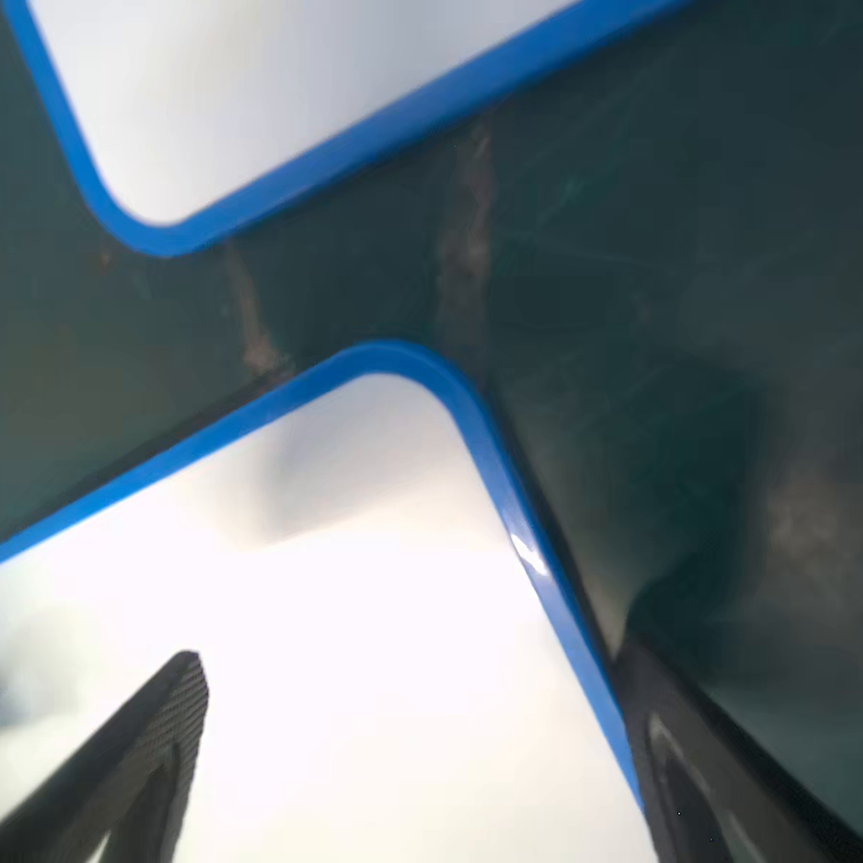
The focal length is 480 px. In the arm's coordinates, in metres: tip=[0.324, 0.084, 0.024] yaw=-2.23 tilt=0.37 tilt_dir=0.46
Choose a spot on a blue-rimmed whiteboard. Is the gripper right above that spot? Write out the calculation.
Blue-rimmed whiteboard: at (214, 106)
Where the gripper would land: (428, 620)
Offset right in the image ≈ -0.044 m
Offset up in the image ≈ 0.100 m
Image right, in the arm's axes = (cos(yaw), sin(yaw)) = (cos(-2.23), sin(-2.23)) = (-0.612, -0.790)
Image up, in the arm's axes = (-sin(yaw), cos(yaw)) = (0.790, -0.612)
Move = offset right · image right + offset up · image up = -0.044 · (-0.612, -0.790) + 0.100 · (0.790, -0.612) = (0.106, -0.026) m
Target = tip + move = (0.324, 0.084) + (0.106, -0.026) = (0.430, 0.058) m
Distance to move = √(0.106² + (-0.026)²) = 0.109 m
Lined up (within 0.02 m)? 0.109 ≥ 0.02, so no
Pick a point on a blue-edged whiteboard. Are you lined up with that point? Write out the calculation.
Blue-edged whiteboard: at (324, 546)
Where the gripper would land: (428, 620)
Offset right in the image ≈ -0.026 m
Offset up in the image ≈ 0.013 m
Image right, in the arm's axes = (cos(yaw), sin(yaw)) = (cos(-2.23), sin(-2.23)) = (-0.612, -0.790)
Image up, in the arm's axes = (-sin(yaw), cos(yaw)) = (0.790, -0.612)
Move = offset right · image right + offset up · image up = -0.026 · (-0.612, -0.790) + 0.013 · (0.790, -0.612) = (0.026, 0.013) m
Target = tip + move = (0.324, 0.084) + (0.026, 0.013) = (0.350, 0.097) m
Distance to move = √(0.026² + 0.013²) = 0.029 m
Lined up (within 0.02 m)? 0.029 ≥ 0.02, so no
